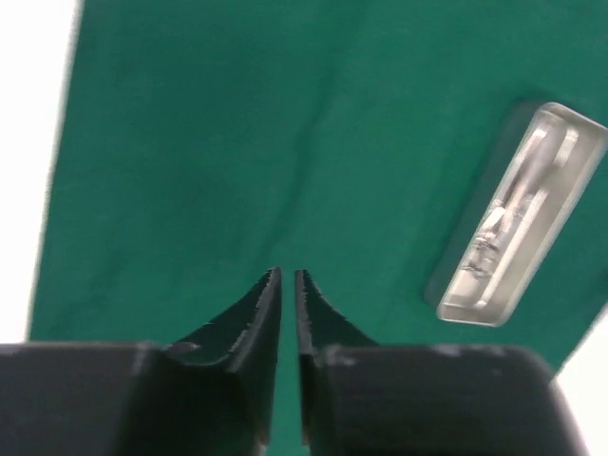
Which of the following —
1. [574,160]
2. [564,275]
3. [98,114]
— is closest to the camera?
[98,114]

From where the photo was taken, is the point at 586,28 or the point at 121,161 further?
the point at 586,28

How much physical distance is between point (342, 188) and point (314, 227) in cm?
3.6

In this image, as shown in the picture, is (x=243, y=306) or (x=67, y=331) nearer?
(x=243, y=306)

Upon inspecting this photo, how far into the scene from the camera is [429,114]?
0.931ft

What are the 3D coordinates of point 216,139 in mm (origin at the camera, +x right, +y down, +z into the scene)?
(-55, -60, 240)

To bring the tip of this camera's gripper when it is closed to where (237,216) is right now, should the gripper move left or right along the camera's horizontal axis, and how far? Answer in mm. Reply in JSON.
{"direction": "left", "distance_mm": 40}

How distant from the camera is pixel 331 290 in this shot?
0.320 m

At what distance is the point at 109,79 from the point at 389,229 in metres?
0.227

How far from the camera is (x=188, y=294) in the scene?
0.912ft

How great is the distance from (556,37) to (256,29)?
0.793 ft

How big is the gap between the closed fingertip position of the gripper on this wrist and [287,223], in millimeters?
134

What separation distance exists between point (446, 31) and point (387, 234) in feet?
0.513

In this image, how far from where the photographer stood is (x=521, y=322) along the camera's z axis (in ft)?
1.409

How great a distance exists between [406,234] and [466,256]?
79 millimetres

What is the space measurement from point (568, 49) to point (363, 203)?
0.693ft

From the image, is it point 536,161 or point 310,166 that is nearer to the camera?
point 310,166

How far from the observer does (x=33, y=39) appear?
19.5cm

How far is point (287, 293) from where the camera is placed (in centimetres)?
30.5

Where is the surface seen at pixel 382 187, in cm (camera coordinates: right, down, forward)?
(6.4, -3.5, 29.6)

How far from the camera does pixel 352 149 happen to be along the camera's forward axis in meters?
0.274

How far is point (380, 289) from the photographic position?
0.338m

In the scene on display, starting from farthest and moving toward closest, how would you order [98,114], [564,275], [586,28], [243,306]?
1. [564,275]
2. [586,28]
3. [98,114]
4. [243,306]

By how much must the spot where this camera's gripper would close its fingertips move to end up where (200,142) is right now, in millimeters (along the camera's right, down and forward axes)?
(-59, -75, 88)

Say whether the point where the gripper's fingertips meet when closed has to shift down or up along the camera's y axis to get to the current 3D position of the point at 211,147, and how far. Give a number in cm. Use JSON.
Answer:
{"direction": "up", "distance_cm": 7.2}

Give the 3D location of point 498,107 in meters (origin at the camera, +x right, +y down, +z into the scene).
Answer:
(0.160, -0.102, 0.302)

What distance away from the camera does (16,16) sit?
0.190m
